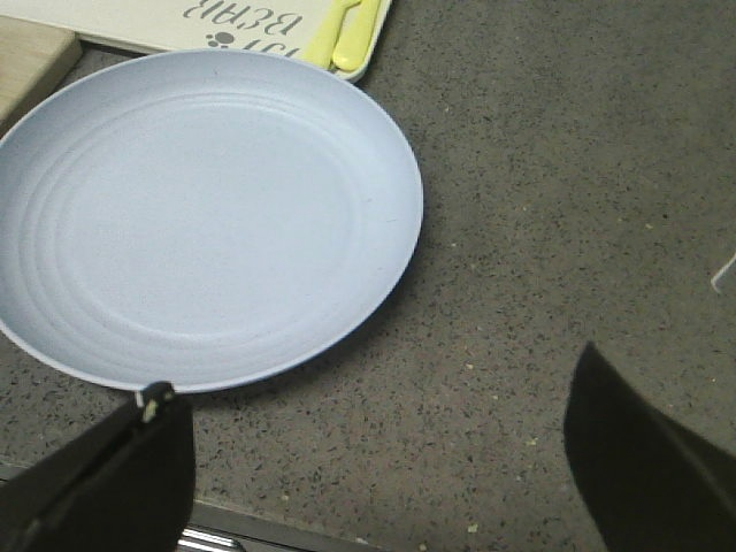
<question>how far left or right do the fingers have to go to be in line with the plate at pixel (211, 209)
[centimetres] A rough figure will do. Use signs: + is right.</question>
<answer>-9</answer>
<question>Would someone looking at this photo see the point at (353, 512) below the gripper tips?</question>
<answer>yes</answer>
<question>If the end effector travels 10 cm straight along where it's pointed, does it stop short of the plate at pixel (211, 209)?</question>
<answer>yes</answer>
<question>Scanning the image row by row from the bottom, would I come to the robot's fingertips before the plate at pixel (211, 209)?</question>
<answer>yes</answer>
